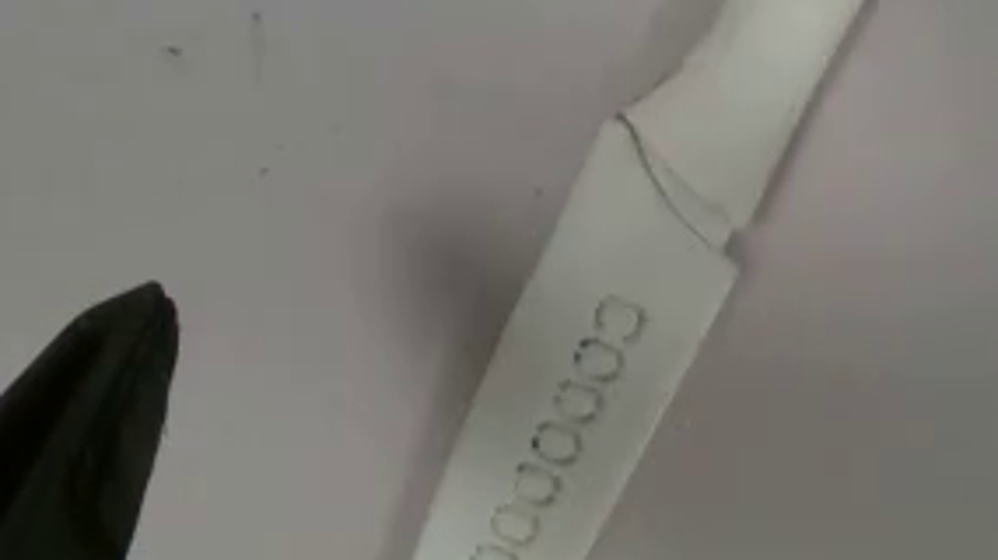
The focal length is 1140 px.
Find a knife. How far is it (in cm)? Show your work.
Position in the image: (614, 386)
Opposite edges: (569, 198), (734, 281)
Size in pixels = √((734 - 569)² + (281 - 198)²) = 185 px
True size ≈ 2.5 cm
Depth = focal length · true size / size in pixels = 1140 · 2.5 / 185 = 15.4 cm
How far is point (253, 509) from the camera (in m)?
0.17
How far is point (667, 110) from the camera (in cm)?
14.4
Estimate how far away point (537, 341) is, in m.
0.15
